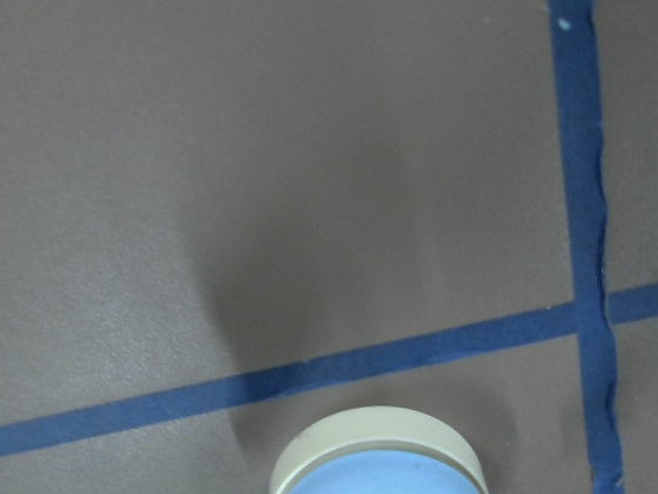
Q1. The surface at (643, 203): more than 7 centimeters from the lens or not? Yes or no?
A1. yes

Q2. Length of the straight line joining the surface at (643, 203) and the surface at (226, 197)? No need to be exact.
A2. about 11 centimeters

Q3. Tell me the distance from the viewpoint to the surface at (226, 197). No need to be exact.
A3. about 14 centimeters

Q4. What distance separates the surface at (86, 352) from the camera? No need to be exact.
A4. about 15 centimeters

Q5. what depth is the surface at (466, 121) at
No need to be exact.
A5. about 13 centimeters

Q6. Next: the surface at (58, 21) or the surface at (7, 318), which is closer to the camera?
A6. the surface at (58, 21)

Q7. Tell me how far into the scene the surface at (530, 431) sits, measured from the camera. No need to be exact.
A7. about 17 centimeters

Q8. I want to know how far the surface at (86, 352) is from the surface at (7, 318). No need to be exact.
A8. about 2 centimeters

